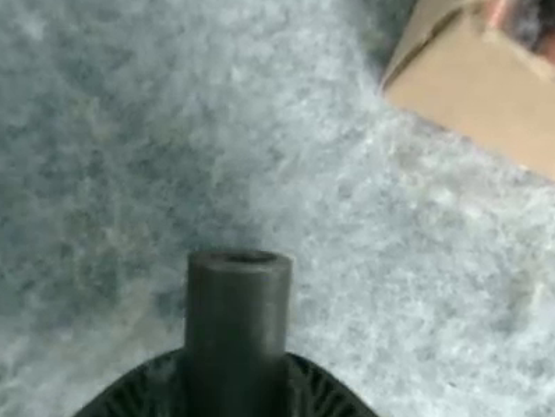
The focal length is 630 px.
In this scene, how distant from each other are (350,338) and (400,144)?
0.046 meters

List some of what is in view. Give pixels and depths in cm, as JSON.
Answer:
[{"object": "cardboard box", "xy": [527, 113], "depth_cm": 12.1}]

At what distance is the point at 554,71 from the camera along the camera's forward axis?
0.105 meters

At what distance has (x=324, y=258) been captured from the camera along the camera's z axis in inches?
5.61

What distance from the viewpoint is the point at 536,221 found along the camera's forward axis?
149 mm

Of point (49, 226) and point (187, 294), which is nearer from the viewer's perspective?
point (187, 294)

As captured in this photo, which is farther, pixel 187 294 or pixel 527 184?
pixel 527 184

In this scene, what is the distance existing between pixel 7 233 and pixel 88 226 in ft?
0.056

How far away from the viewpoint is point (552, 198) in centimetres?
15.1

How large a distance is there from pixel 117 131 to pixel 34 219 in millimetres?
26

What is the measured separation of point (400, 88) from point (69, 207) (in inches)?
3.02

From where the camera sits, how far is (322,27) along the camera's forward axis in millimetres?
149

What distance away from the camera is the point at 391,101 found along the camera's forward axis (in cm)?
14.9

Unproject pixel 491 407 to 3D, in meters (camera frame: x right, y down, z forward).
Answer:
(0.049, 0.046, 0.143)

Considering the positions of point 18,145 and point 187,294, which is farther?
point 18,145

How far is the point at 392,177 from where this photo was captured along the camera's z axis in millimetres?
146

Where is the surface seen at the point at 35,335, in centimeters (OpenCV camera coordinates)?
(-5.2, 2.7, 13.3)

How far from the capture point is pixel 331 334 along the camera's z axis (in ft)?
0.461
